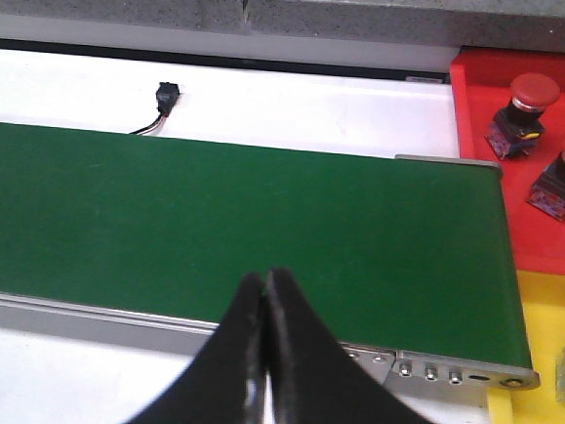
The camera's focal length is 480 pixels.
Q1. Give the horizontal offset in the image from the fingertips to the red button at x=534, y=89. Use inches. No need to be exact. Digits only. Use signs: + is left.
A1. -9

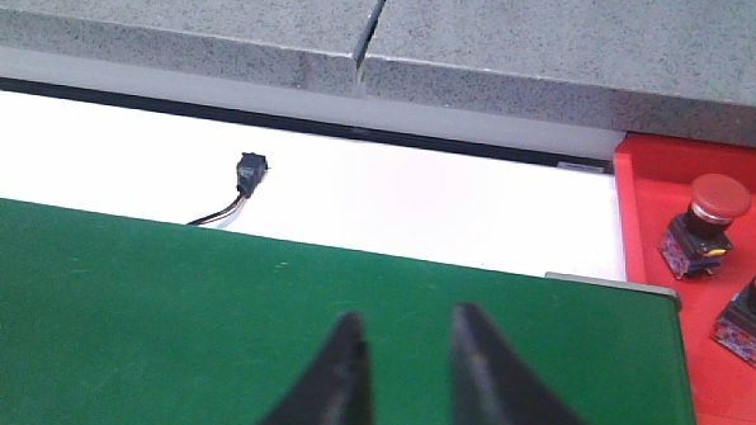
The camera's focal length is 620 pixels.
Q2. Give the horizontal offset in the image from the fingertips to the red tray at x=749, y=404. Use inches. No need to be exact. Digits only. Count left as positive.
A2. -8

